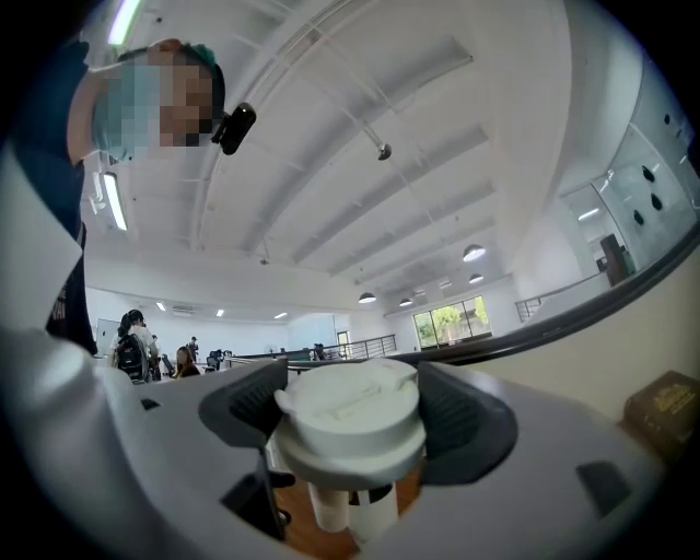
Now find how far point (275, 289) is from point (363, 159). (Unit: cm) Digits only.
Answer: 366.1
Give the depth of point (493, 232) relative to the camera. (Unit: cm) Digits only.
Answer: 396.1
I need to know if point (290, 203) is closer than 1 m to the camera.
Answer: No.
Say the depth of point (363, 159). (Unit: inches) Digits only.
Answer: 93.8
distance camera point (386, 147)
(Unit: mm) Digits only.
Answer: 1488
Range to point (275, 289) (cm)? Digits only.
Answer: 417.6
